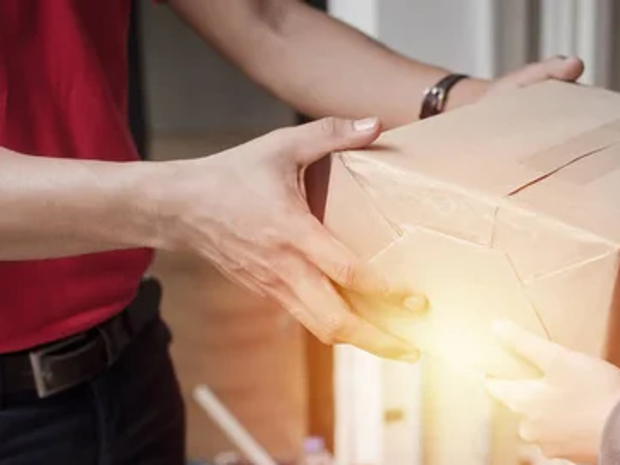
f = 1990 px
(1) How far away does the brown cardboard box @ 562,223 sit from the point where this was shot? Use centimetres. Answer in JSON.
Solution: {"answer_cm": 139.6}
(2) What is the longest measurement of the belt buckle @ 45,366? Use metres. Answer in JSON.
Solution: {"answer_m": 0.057}
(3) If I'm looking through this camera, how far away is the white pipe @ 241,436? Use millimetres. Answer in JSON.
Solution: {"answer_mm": 2707}
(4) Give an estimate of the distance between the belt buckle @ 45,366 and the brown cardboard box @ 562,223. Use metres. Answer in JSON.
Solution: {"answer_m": 0.430}
